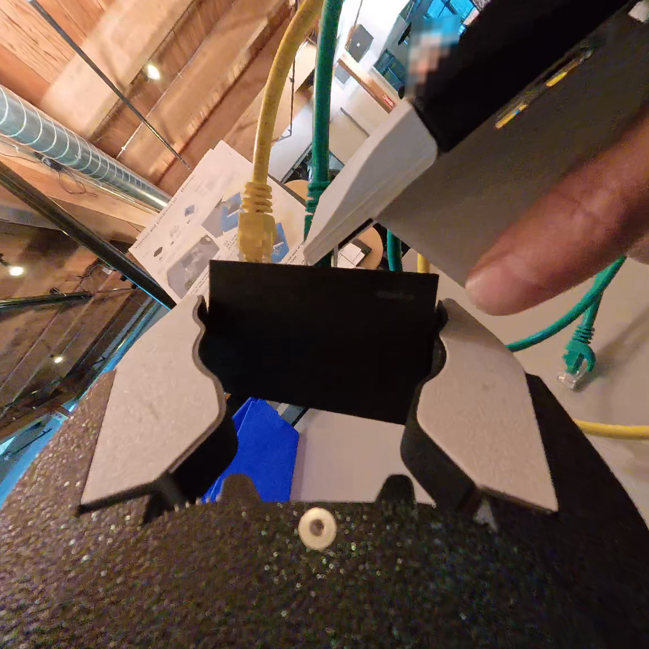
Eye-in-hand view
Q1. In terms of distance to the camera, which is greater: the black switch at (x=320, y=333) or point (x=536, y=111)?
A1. The black switch at (x=320, y=333)

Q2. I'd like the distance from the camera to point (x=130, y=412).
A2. 7.2 cm

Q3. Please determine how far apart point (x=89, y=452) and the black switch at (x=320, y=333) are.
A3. 7.0 cm

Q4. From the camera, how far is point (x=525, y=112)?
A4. 7.0 cm

